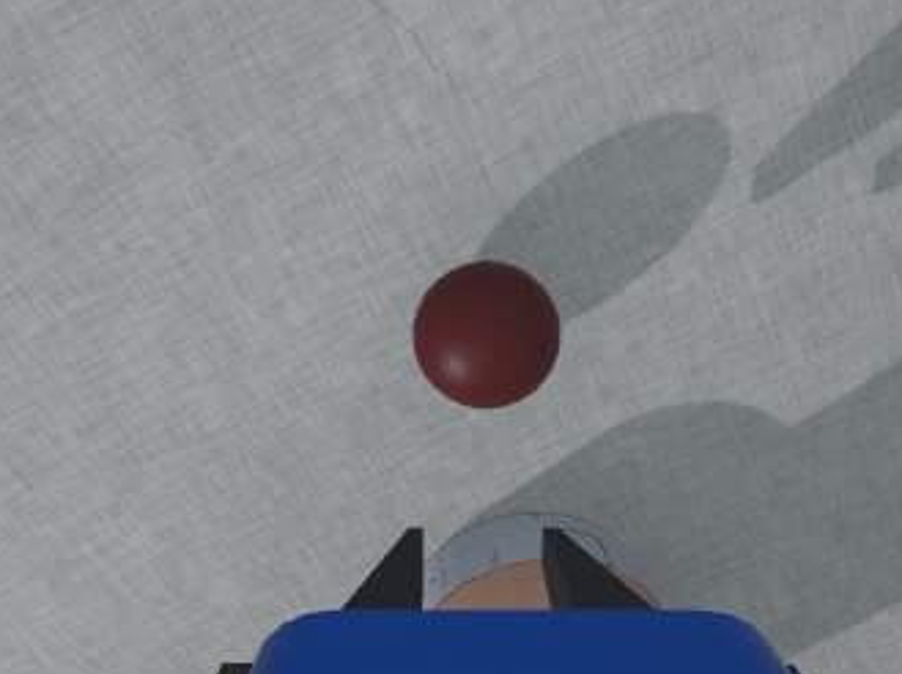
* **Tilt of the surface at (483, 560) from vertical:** 1°
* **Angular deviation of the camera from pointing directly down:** 17°
